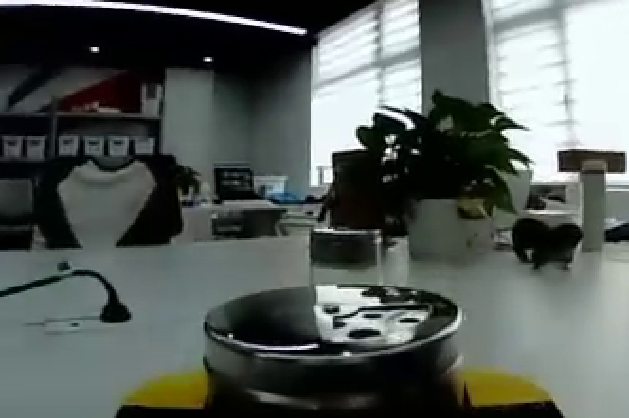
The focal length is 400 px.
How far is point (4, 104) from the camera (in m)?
3.491
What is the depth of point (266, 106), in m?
5.150
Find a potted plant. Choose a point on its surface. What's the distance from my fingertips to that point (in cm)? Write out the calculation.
Where the fingertips would meet: at (333, 349), depth ≈ 12.4 cm
Potted plant: at (444, 161), depth ≈ 82.6 cm
Forward = object depth - fingertip depth = 82.6 - 12.4 = 70.2 cm
Right of the fingertips ≈ 22.2 cm
Down from the fingertips ≈ -12.4 cm
Straight-line distance = √(forward² + right² + down²) = √(70.2² + 22.2² + (-12.4)²) = 74.7 cm
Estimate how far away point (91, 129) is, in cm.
407.9
